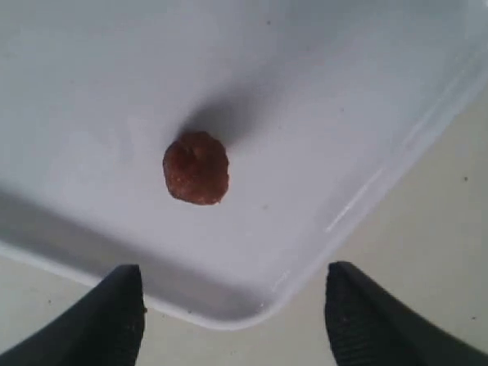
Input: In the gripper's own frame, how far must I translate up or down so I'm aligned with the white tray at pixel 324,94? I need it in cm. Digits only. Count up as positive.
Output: 5
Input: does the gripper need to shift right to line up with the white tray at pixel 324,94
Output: yes
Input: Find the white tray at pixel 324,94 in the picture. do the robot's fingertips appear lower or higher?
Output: lower
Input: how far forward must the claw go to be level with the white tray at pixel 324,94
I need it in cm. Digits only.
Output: 6
